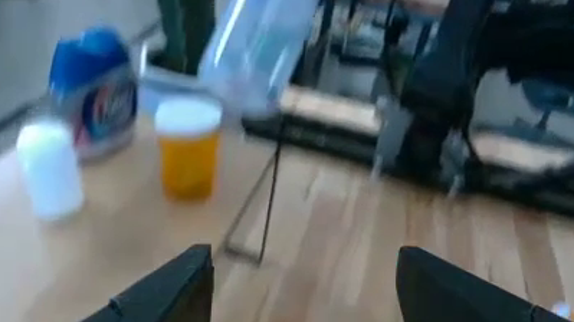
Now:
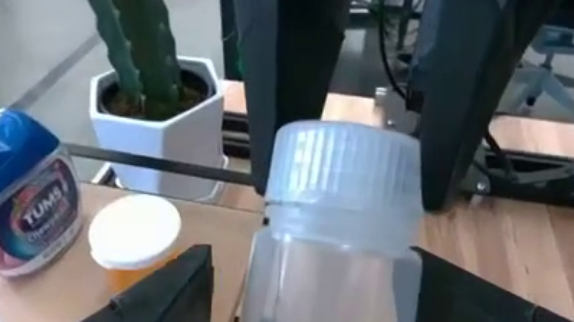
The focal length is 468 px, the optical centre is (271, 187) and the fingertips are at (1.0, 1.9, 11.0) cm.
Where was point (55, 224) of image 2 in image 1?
[118, 125]
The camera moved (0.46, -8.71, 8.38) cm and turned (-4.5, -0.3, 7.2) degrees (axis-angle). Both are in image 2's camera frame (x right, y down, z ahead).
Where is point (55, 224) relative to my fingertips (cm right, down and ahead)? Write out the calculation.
Same point in image 1: (118, 125)
Lens distortion: small
Without the rotation = (118, 125) rotated by (4.5, 0.3, -7.2) degrees = (110, 107)
Disparity in y = 107 - 224 = -117 px
Pixels from centre = 107 - 187 = -80 px
Depth = (focal length * move down - pixels from centre * move ahead) / disparity = (468 * (-8.71) - (-80) * 8.38) / (-117) = (-4076.28 - (-670.4)) / (-117) = -3405.88 / (-117) = 29.1 cm
Right of the camera ≈ -13.6 cm
Down from the camera ≈ 2.3 cm
From the fingertips = (right, down, depth) - fingertips = (-13.6, 2.3, 29.1) - (1.0, 1.9, 11.0) = (-14.6, 0.4, 18.1) cm
If I closed now, would that point be between the fingertips? no
